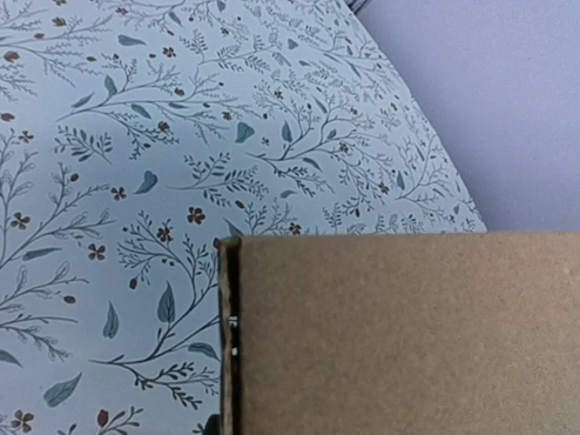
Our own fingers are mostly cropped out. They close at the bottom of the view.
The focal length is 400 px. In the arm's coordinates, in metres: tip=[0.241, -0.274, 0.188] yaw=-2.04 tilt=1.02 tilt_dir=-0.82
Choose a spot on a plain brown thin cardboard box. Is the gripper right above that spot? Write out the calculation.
Plain brown thin cardboard box: at (410, 373)
Going straight down, the gripper lands at: (239, 433)
Gap right in the image ~ -0.001 m
Gap up in the image ~ 0.008 m
Image right, in the arm's axes = (cos(yaw), sin(yaw)) = (cos(-2.04), sin(-2.04)) = (-0.452, -0.892)
Image up, in the arm's axes = (-sin(yaw), cos(yaw)) = (0.892, -0.452)
Move = gap right * image right + gap up * image up = -0.001 * (-0.452, -0.892) + 0.008 * (0.892, -0.452) = (0.008, -0.003) m
Goal = tip + move = (0.241, -0.274) + (0.008, -0.003) = (0.249, -0.277) m
Distance to move = sqrt(0.008**2 + (-0.003)**2) = 0.009 m
Lined up (within 0.02 m)? 0.009 < 0.02, so yes
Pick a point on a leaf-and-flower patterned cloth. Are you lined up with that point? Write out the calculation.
Leaf-and-flower patterned cloth: at (86, 114)
Going straight down, the gripper lands at: (239, 433)
Gap right in the image ~ -0.053 m
Gap up in the image ~ 0.246 m
Image right, in the arm's axes = (cos(yaw), sin(yaw)) = (cos(-2.04), sin(-2.04)) = (-0.452, -0.892)
Image up, in the arm's axes = (-sin(yaw), cos(yaw)) = (0.892, -0.452)
Move = gap right * image right + gap up * image up = -0.053 * (-0.452, -0.892) + 0.246 * (0.892, -0.452) = (0.243, -0.064) m
Goal = tip + move = (0.241, -0.274) + (0.243, -0.064) = (0.484, -0.338) m
Distance to move = sqrt(0.243**2 + (-0.064)**2) = 0.251 m
Lined up (within 0.02 m)? 0.251 >= 0.02, so no
